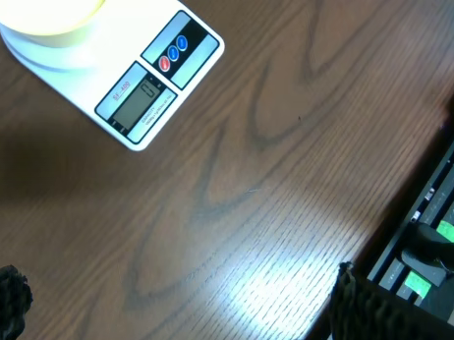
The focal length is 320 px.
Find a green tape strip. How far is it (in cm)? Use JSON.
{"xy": [417, 283], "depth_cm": 32.3}
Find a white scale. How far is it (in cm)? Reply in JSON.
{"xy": [128, 74], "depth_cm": 32.0}
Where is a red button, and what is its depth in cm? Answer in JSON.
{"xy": [163, 63], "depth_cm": 32.6}
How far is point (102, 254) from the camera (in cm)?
32.2
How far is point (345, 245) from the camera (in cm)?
33.6
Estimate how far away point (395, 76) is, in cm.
35.9
